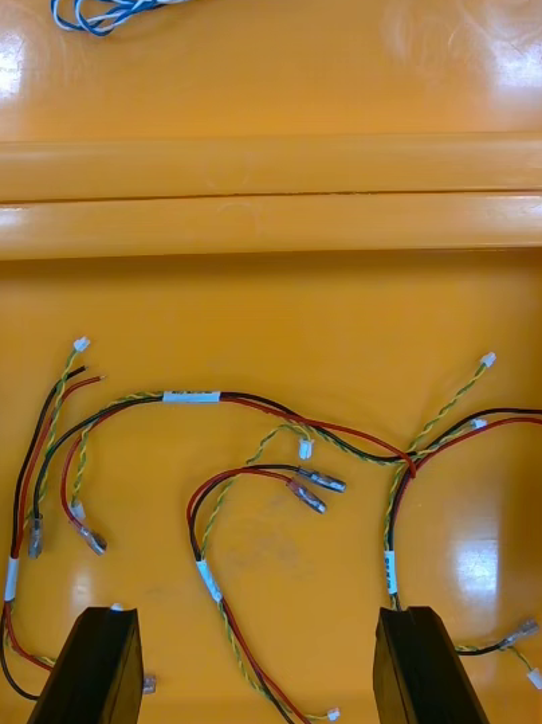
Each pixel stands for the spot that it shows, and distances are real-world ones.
- Any idea how far the point at (494, 74) is from the point at (230, 504)?
- Around 203 mm
- Which is nearer to us in this shot, the point at (230, 504) or the point at (494, 74)?
- The point at (494, 74)
- Given the point at (376, 40) and the point at (204, 641), return the one closer to the camera.
- The point at (376, 40)
- I want to know how far the point at (376, 40) is from the point at (204, 641).
- Around 272 mm
- Could you check if the point at (114, 349) is closer to the camera than 88 mm? Return a boolean.
- False
